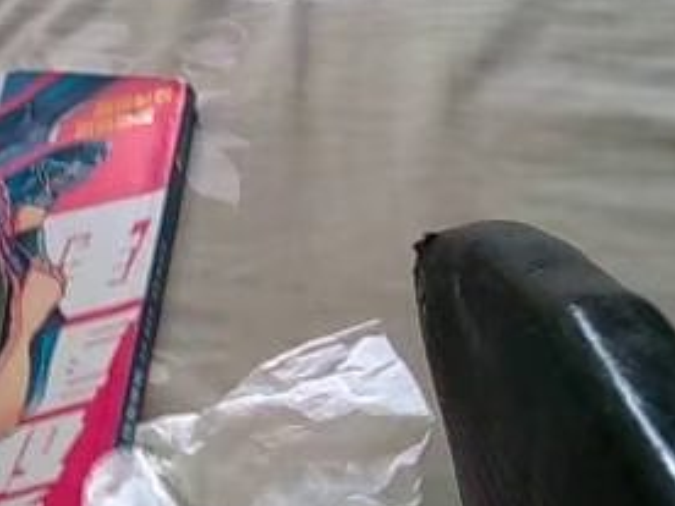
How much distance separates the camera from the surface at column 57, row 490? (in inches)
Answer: 11 inches
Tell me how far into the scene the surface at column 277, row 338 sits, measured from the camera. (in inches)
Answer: 13 inches
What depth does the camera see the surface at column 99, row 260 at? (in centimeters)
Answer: 33 centimeters
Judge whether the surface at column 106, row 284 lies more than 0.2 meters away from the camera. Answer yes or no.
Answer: yes
